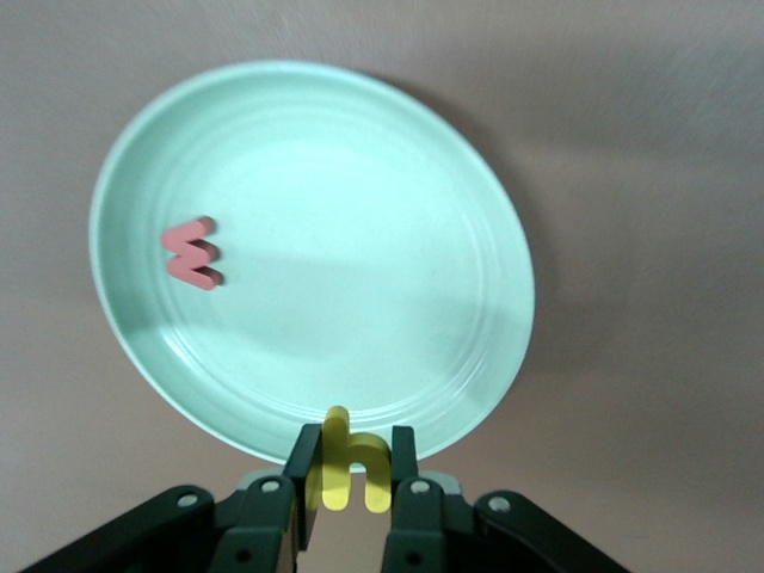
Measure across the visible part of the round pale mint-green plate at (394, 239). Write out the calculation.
Real size ≈ 19.5 cm
Opposite edges: (92, 270), (529, 252)
Size in the image = sqrt((529 - 92)^2 + (270 - 252)^2) = 437 px
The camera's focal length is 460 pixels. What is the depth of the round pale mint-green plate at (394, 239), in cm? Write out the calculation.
Depth = focal length * real size / size in the image = 460 * 19.5 / 437 = 20.5 cm
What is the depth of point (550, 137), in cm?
18.6
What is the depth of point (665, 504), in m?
0.264
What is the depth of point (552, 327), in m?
0.224
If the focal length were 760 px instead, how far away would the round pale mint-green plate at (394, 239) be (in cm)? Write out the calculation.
Depth = focal length * real size / size in the image = 760 * 19.5 / 437 = 33.9 cm
